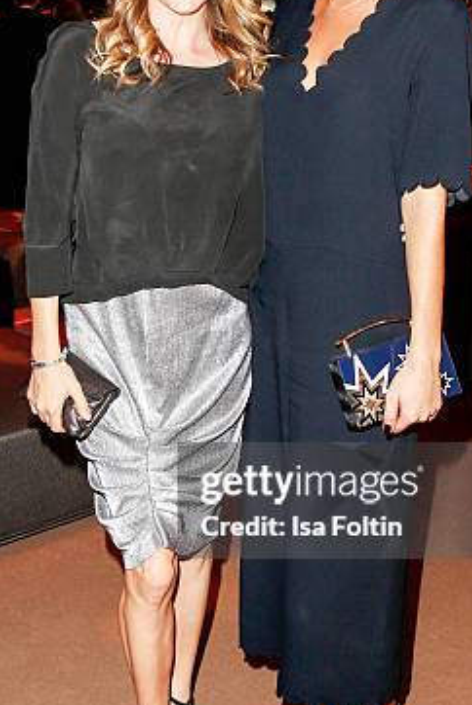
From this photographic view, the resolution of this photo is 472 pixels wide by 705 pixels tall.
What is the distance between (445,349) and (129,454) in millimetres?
567

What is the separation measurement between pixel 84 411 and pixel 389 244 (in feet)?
1.89

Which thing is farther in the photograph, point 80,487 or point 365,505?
point 80,487

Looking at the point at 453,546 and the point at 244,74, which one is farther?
the point at 453,546

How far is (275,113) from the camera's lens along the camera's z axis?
2.03 meters

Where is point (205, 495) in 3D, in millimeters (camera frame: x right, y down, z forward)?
(-53, 253, 2173)

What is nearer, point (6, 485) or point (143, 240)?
point (143, 240)

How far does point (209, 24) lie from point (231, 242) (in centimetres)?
37

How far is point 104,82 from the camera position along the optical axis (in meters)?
1.93

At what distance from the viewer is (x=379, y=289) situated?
2036 millimetres

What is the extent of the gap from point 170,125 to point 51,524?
190 cm

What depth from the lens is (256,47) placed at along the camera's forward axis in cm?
204

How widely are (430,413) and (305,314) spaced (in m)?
0.27

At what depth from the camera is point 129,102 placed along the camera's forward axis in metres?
1.94

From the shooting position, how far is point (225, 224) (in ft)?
6.72

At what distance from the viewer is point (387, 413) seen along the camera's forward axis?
6.60 ft

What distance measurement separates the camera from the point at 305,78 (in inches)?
79.0

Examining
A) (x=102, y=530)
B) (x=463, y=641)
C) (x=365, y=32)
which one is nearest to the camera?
(x=365, y=32)

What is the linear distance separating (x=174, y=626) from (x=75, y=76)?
104 cm

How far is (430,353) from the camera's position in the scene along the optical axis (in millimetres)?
1991

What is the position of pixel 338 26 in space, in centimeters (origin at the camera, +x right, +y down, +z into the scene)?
(17, -54, 200)

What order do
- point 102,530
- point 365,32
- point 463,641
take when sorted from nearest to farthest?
point 365,32 → point 463,641 → point 102,530

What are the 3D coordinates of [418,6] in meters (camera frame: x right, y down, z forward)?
(0.29, -0.55, 1.90)
